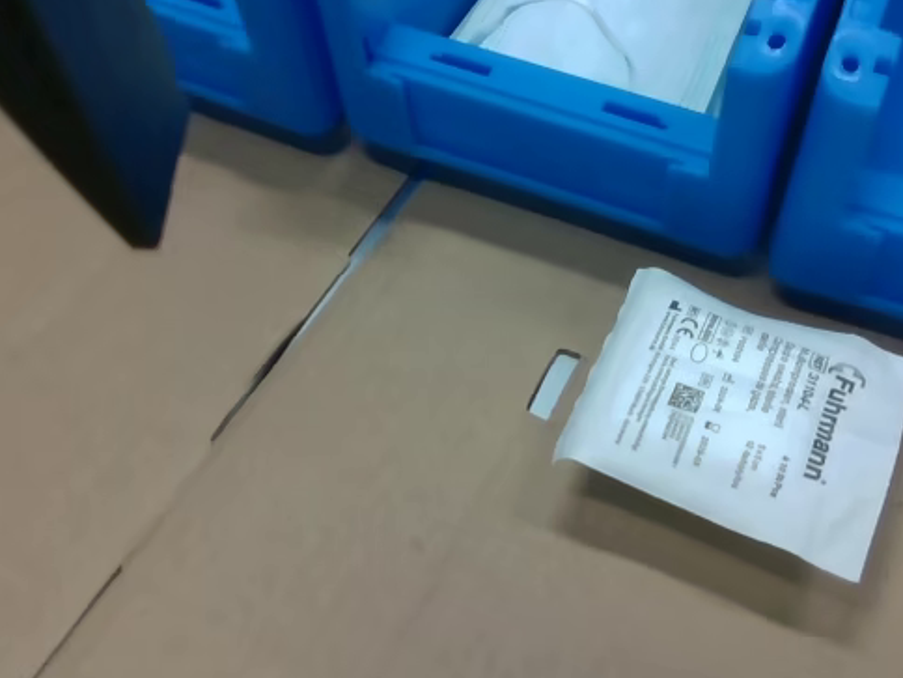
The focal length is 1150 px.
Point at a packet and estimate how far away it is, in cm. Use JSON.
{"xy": [743, 415], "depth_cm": 31.5}
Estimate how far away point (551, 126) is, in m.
0.363
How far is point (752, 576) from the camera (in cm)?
31.6
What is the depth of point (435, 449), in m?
0.341
